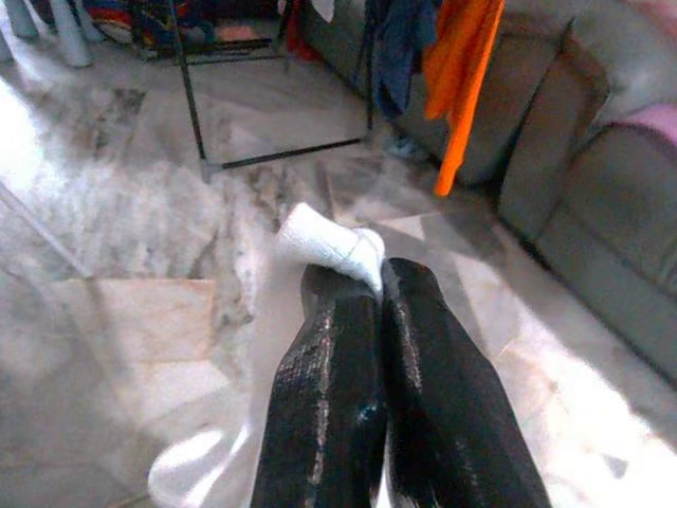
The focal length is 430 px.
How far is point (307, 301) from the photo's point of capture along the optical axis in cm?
7.8

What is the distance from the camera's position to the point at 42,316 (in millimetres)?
817

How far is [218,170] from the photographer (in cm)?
115.2

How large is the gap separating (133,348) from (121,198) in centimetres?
42.2

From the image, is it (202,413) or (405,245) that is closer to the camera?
(202,413)

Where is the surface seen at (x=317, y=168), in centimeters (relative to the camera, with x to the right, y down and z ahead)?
(-6.1, -24.4, 124.3)

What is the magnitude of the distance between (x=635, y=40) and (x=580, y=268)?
45.5 centimetres

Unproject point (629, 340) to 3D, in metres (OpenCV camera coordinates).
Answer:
(0.642, 0.192, 0.935)

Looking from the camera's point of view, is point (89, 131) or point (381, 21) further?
point (89, 131)

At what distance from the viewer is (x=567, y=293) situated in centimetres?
105.3

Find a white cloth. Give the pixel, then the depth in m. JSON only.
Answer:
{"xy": [323, 240], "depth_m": 0.083}

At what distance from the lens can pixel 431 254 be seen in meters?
1.073

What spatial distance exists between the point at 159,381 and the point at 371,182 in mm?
763

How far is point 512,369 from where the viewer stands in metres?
0.877

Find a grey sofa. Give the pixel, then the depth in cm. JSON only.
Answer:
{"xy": [593, 213], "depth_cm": 87.1}

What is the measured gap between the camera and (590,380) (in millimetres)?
890

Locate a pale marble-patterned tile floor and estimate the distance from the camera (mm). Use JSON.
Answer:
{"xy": [126, 213], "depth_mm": 1012}

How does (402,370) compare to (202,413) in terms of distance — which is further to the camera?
(202,413)

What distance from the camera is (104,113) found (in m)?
1.283

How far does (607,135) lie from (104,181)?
1.140 m
